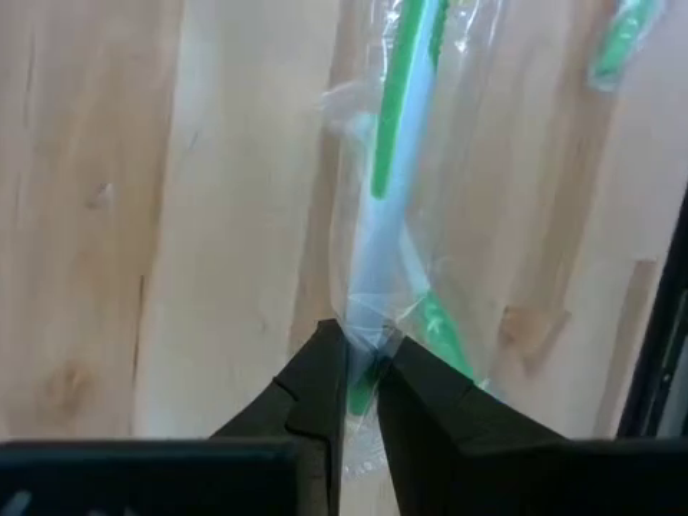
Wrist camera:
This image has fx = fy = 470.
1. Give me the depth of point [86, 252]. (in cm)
Its depth is about 12.2 cm.
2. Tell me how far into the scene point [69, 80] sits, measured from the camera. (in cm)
Roughly 11.3 cm.
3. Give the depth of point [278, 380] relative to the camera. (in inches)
Its depth is about 3.0 in.
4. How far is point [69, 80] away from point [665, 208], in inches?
It comes to 9.9 in.
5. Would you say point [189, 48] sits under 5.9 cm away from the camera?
Nope.
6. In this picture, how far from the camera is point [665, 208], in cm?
Somewhere near 23.0 cm.
